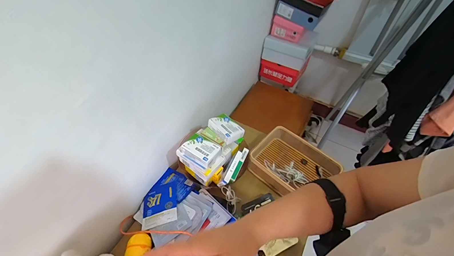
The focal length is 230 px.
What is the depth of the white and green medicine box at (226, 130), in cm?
74.4
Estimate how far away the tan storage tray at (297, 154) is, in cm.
82.9
